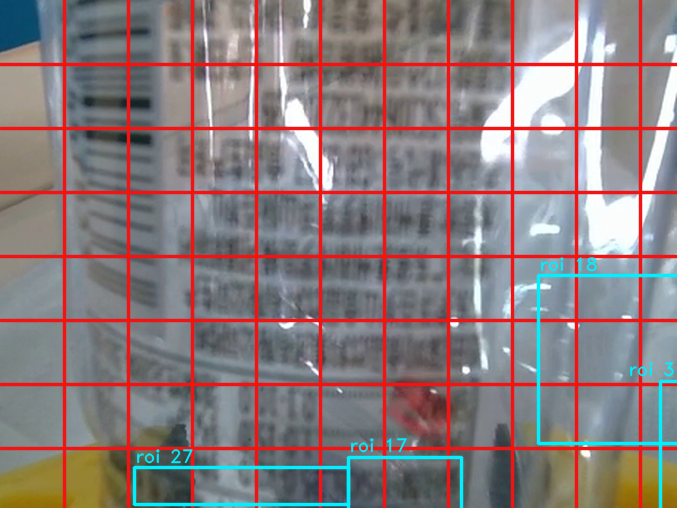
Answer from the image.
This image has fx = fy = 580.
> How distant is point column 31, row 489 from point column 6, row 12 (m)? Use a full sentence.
The distance from point column 6, row 12 to point column 31, row 489 is 0.373 m.
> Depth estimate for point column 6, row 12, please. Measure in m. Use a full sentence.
Point column 6, row 12 appears at a camera distance of 0.351 m.
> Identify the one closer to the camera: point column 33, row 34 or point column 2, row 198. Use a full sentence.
The nearer to the camera, of point column 33, row 34 and point column 2, row 198, is point column 33, row 34.
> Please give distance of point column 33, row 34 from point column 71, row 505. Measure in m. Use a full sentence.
The estimated distance from point column 71, row 505 to point column 33, row 34 is 0.393 m.
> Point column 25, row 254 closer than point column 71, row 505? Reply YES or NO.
NO
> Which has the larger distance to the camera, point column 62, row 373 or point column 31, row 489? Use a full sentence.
Between point column 31, row 489 and point column 62, row 373, the one that lies farther from the camera is point column 62, row 373.
